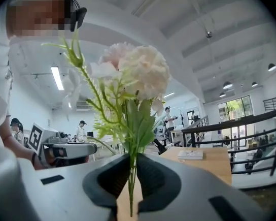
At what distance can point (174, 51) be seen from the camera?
2379 millimetres

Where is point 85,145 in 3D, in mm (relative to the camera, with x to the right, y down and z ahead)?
(-129, 84, 152)

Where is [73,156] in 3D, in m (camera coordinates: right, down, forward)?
(-0.155, 0.108, 0.129)

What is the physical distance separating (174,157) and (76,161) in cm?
96.7

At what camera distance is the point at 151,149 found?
10.787 feet

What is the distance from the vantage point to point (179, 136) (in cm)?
445.8

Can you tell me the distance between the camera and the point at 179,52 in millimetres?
2475

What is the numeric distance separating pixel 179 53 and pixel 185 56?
1.302 feet

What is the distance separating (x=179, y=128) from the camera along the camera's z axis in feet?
9.324

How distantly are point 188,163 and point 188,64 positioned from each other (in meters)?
4.338

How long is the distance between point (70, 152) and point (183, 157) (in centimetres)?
94.4

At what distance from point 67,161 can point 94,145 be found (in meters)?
0.105

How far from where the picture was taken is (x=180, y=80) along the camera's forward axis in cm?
194.2

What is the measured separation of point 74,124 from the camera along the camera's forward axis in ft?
13.961

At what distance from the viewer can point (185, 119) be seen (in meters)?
5.033

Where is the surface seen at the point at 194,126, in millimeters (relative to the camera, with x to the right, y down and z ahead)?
(1409, 369, 1667)

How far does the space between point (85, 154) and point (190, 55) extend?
4223mm

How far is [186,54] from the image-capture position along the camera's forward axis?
2575mm
